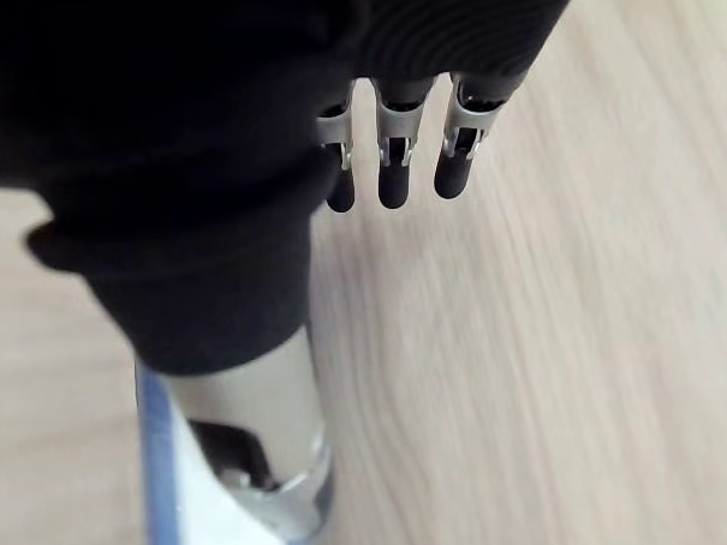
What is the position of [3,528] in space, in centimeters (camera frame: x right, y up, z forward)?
(-19.0, -13.5, 17.5)

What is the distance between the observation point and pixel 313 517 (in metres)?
0.102

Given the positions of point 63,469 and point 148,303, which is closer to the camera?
point 148,303

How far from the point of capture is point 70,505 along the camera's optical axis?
198mm

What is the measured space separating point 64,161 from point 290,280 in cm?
3.1

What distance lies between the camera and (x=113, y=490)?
0.215 m

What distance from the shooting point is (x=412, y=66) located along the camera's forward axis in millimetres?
62

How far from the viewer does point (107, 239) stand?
47mm

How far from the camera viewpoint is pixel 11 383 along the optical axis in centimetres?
19.8

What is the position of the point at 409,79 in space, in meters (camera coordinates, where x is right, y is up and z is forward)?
(0.008, 0.035, 0.067)

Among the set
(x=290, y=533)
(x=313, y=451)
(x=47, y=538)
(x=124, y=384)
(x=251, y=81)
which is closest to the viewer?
(x=251, y=81)

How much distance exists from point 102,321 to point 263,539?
0.568ft

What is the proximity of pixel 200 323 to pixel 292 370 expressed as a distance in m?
0.019

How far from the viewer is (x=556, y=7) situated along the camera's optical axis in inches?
2.10

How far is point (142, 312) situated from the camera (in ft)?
0.171

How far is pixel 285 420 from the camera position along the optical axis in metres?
0.065

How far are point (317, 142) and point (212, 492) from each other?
8.47 inches

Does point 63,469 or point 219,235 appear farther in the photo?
point 63,469

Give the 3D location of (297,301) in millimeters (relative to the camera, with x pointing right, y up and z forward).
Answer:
(-11, -5, 61)

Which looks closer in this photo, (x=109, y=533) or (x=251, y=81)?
(x=251, y=81)

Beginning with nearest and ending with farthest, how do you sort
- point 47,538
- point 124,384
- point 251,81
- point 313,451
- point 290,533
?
1. point 251,81
2. point 313,451
3. point 290,533
4. point 47,538
5. point 124,384

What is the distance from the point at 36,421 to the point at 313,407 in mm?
224

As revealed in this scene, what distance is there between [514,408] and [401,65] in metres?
0.189
